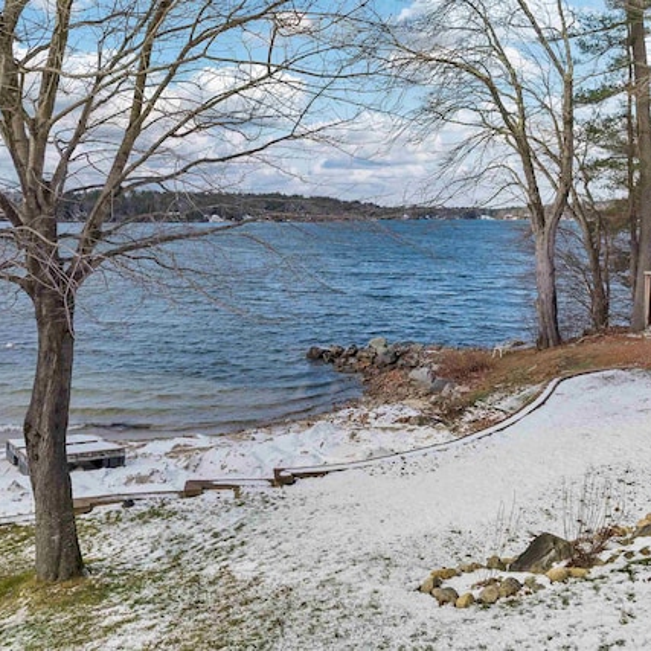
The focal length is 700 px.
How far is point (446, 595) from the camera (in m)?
4.848
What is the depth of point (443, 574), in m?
5.293
